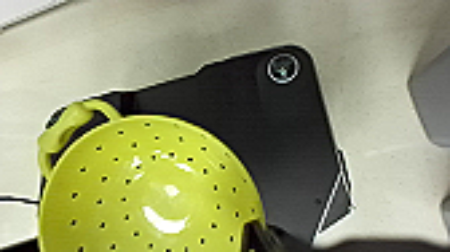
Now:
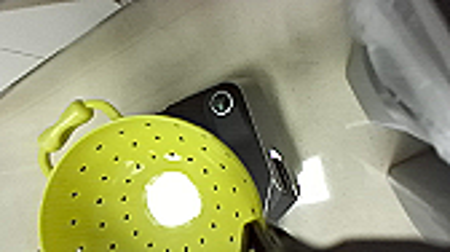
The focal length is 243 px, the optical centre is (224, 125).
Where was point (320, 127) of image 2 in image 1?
[366, 136]
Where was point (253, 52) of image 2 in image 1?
[300, 40]
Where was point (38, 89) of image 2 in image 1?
[37, 38]
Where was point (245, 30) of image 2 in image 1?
[295, 15]
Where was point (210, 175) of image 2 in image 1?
moved
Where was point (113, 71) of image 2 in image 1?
[131, 33]
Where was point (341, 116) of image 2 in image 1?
[394, 128]
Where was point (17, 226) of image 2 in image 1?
out of view
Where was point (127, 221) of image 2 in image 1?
moved
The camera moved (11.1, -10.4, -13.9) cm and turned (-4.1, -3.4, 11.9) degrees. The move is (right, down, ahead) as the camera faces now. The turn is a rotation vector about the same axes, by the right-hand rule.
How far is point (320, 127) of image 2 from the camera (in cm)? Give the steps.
In image 1: (366, 136)
Lens distortion: small
Corrected for the turn = (366, 136) rotated by (4.1, 3.4, -11.9) degrees = (384, 87)
Shift in x = 384 − 320 = 64 px
Pixels from centre = 384 − 224 = 160 px
Depth = (focal length × move right − pixels from centre × move ahead) ÷ shift = (243 × 11.1 − 160 × (-13.9)) ÷ 64 = (2697.3 − (-2224)) ÷ 64 = 4921.3 ÷ 64 = 76.9 cm
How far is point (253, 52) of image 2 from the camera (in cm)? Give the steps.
In image 1: (300, 40)
Lens distortion: small
Corrected for the turn = (300, 40) rotated by (4.1, 3.4, -11.9) degrees = (297, 2)
Shift in y = 2 − 52 = -50 px
Pixels from centre = 2 − 125 = -123 px
Depth = (focal length × move down − pixels from centre × move ahead) ÷ shift = (243 × (-10.4) − (-123) × (-13.9)) ÷ (-50) = (-2527.2 − 1709.7) ÷ (-50) = -4236.9 ÷ (-50) = 84.7 cm
